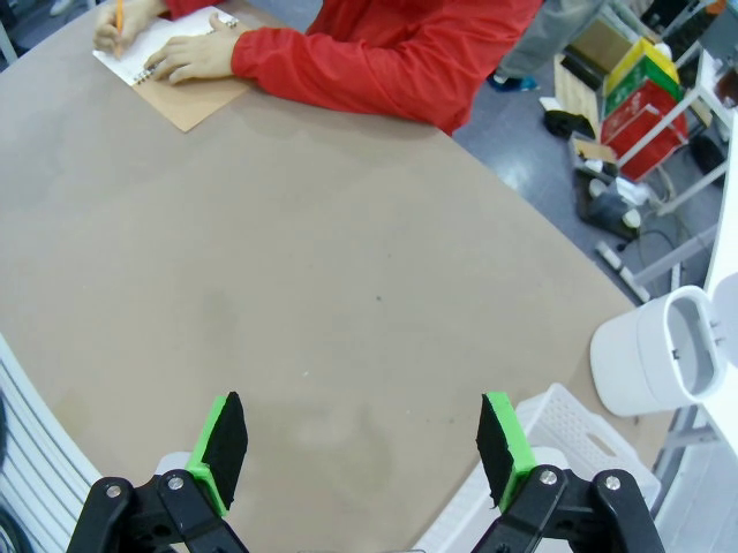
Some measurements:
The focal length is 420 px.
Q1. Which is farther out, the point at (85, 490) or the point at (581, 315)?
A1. the point at (581, 315)

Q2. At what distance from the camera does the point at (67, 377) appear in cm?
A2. around 35.5 cm

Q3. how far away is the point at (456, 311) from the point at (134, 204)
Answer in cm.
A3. around 39.8 cm

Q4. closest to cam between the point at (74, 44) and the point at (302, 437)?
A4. the point at (302, 437)

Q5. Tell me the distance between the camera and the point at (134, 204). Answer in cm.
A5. around 43.3 cm

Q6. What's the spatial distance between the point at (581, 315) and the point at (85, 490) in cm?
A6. around 62.3 cm

